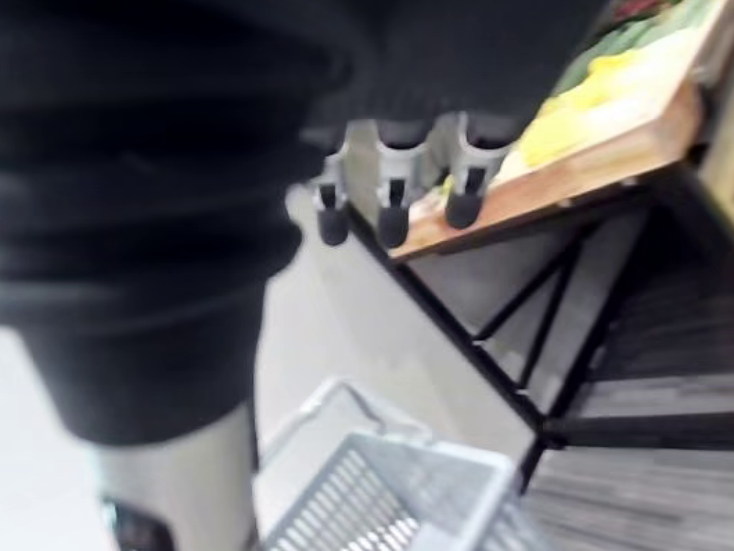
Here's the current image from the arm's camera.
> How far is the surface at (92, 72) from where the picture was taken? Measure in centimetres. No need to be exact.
Roughly 4 centimetres.
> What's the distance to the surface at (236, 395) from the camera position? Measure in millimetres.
65 millimetres, roughly.
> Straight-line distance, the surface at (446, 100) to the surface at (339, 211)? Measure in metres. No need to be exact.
approx 0.11 metres
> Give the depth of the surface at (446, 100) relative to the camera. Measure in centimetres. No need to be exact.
It's about 8 centimetres away.
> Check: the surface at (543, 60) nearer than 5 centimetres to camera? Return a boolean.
false
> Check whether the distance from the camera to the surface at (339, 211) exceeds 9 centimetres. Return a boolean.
true
